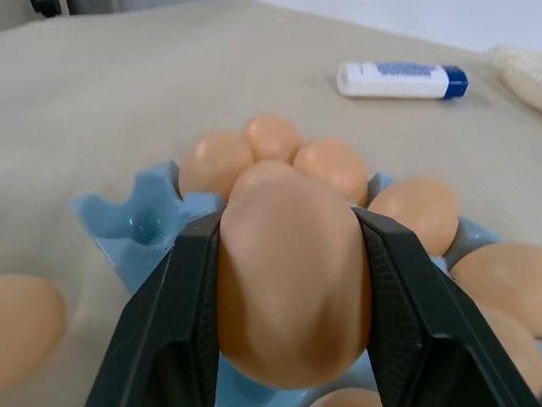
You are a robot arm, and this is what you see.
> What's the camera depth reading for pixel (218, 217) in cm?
9.0 cm
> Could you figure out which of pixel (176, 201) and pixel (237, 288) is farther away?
Pixel (176, 201)
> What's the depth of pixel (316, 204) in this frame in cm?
8.1 cm
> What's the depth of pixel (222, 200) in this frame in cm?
19.6 cm
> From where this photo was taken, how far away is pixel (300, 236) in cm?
7.6 cm
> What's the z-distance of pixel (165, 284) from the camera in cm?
6.4 cm
